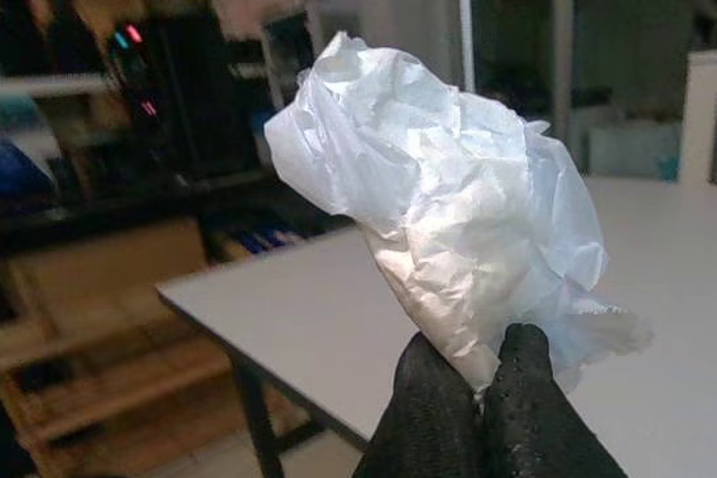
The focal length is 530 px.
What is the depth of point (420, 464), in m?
0.062
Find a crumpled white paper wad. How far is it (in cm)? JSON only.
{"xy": [445, 224], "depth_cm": 8.7}
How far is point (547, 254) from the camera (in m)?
0.097
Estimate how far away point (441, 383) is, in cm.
7.9
